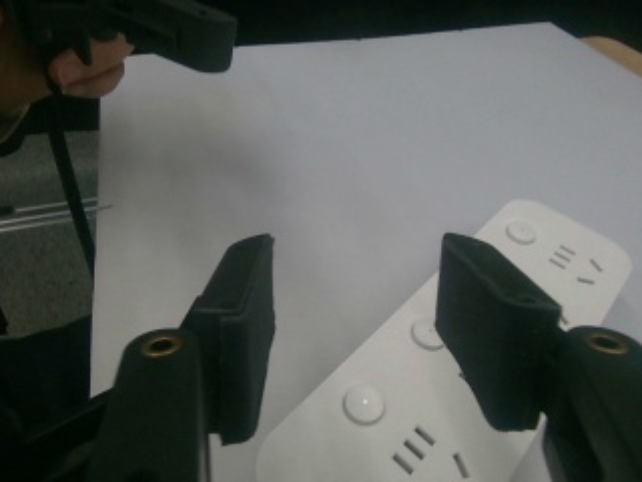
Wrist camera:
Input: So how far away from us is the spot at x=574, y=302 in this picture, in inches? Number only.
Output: 7.9
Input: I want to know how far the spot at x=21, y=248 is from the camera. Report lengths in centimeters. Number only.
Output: 115.2
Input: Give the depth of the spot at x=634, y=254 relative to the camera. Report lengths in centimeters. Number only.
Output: 27.4
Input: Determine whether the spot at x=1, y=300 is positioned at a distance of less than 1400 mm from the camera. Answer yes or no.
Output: yes
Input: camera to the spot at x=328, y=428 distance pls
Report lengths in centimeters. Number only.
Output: 15.4
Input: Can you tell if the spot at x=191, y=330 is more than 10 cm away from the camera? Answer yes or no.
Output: no
